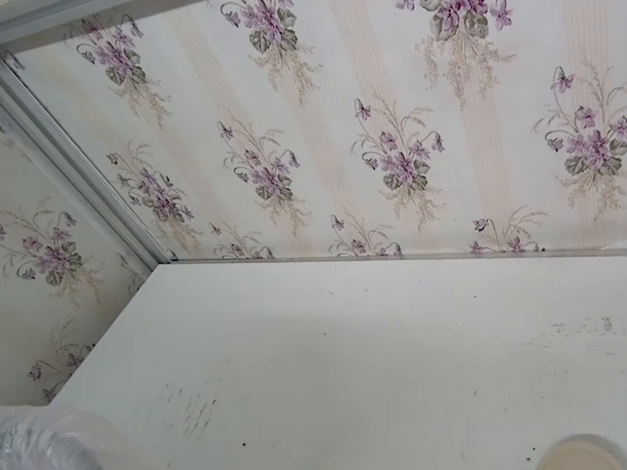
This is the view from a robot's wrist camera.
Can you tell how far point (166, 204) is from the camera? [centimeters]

About 87.9 cm from the camera.

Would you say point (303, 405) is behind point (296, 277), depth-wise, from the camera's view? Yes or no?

No.

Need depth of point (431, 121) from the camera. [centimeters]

Point (431, 121) sits about 57.6 cm away.

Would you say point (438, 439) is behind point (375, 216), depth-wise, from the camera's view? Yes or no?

No.

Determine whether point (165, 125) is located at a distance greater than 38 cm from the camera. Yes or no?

Yes.

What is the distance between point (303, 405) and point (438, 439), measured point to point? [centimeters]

Around 17.3 cm.

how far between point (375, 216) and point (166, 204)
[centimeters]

It comes to 36.4 cm.

